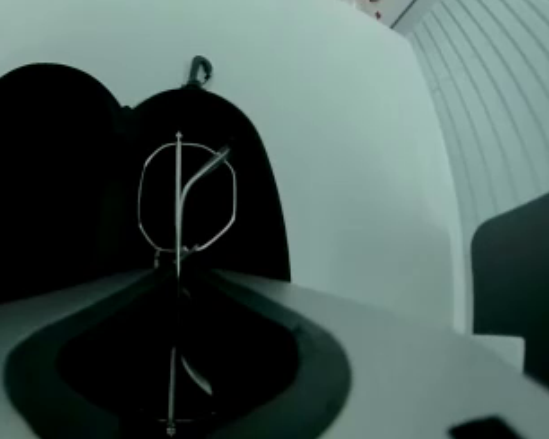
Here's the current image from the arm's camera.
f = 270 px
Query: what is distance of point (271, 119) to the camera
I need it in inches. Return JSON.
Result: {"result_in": 7.1}
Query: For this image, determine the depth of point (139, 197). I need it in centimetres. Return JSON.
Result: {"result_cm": 12.5}
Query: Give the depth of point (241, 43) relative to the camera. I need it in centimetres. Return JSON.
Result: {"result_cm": 18.8}
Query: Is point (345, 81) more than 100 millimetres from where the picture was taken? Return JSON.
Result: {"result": true}
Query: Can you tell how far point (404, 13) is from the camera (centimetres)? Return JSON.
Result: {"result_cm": 35.0}
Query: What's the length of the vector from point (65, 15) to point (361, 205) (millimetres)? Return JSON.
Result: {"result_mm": 263}
